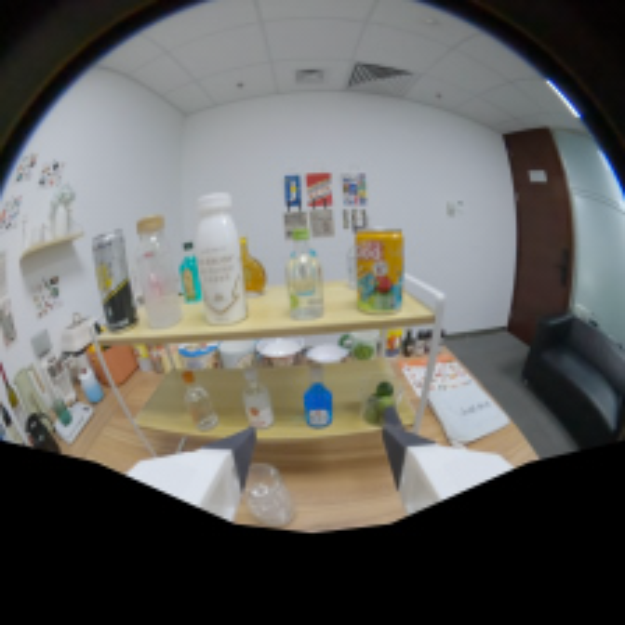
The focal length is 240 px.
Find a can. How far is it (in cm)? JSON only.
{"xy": [378, 249], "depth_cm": 23.8}
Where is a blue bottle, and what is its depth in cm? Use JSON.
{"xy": [316, 400], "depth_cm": 31.1}
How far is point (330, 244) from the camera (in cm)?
200.3
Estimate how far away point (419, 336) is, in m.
0.766
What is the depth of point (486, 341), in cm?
223.0
